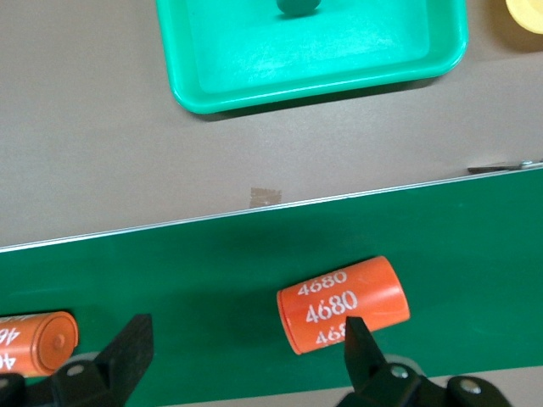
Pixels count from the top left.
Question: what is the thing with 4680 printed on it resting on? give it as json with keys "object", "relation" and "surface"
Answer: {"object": "orange cylinder", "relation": "on", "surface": "dark green strip"}

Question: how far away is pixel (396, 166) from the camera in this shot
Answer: 30.5 cm

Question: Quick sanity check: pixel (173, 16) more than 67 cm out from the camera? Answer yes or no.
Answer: no

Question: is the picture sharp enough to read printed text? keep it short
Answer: yes, fairly sharp and readable

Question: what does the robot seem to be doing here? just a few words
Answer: reaching to grab a cylinder

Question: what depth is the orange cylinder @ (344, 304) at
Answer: 22.1 cm

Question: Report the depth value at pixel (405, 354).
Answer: 25.1 cm

